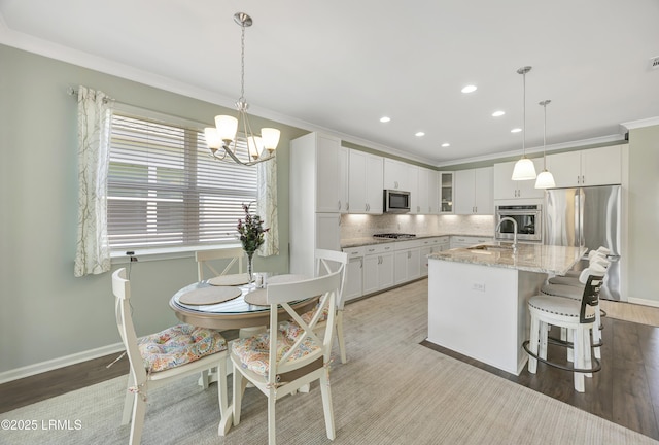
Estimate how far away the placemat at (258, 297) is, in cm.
179.6
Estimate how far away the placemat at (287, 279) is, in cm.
230.5
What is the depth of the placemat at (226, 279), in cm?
223.0
